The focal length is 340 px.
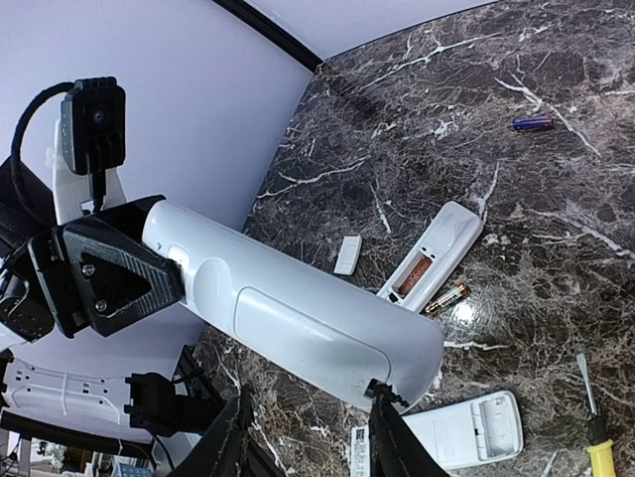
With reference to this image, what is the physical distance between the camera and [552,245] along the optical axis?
232 mm

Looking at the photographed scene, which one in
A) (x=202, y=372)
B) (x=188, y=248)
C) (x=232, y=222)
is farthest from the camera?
(x=232, y=222)

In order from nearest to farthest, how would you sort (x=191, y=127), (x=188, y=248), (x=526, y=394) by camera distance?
(x=188, y=248)
(x=526, y=394)
(x=191, y=127)

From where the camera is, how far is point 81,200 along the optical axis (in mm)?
177

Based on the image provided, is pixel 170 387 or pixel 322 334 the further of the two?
pixel 170 387

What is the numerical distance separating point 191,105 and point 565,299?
26.95 inches

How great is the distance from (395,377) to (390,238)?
0.28m

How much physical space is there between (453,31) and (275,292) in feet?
1.65

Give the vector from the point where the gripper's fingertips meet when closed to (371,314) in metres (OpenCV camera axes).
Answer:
(0.021, -0.027, 0.016)

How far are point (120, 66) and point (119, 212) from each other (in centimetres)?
54.2

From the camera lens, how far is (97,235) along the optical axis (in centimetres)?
14.7

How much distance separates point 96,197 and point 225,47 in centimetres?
61.5

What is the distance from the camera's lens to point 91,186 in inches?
6.96

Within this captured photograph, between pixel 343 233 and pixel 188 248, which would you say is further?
pixel 343 233

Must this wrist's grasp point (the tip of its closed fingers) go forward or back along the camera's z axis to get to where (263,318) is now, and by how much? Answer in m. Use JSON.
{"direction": "forward", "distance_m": 0.026}

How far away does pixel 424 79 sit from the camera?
0.43 metres

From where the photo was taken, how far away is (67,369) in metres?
0.54

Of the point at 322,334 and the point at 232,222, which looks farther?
the point at 232,222

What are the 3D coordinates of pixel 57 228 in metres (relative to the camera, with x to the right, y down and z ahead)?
(-0.141, -0.006, 0.155)

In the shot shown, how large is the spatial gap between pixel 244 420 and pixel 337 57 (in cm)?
73.4

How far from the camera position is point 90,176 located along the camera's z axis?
174mm

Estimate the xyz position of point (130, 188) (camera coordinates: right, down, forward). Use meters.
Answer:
(-0.338, -0.097, 0.583)

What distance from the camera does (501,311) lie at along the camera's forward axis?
0.25m

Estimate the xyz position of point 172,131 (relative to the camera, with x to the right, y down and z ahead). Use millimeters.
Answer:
(-269, -213, 616)

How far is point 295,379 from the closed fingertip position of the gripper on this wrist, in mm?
331

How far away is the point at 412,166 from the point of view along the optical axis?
1.280 feet

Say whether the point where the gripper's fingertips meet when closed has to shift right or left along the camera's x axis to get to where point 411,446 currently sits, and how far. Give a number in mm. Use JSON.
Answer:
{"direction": "right", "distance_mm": 23}
